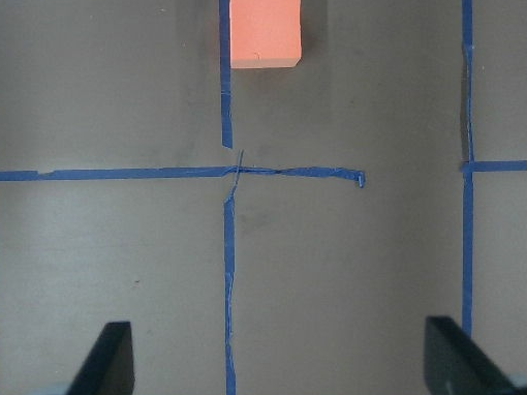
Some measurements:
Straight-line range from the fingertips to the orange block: 11.8 in.
